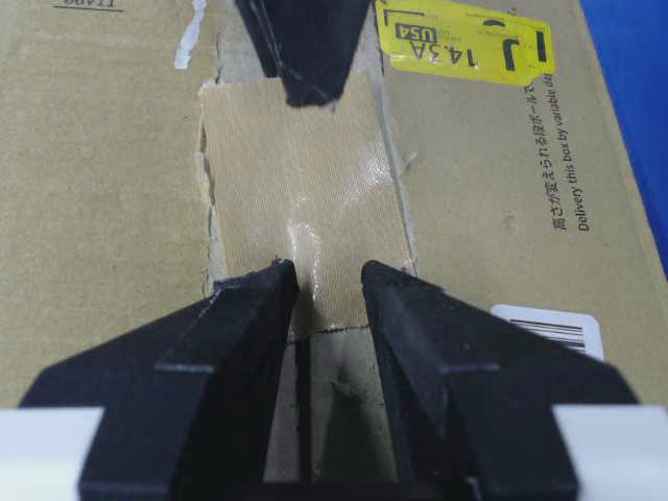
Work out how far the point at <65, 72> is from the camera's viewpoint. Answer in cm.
19.8 cm
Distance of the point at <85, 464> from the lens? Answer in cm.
7.8 cm
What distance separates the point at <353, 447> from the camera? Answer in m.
0.158 m
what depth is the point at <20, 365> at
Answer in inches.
6.2 in
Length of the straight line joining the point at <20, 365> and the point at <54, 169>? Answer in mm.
55 mm
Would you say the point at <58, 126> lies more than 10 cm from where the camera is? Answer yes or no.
Yes
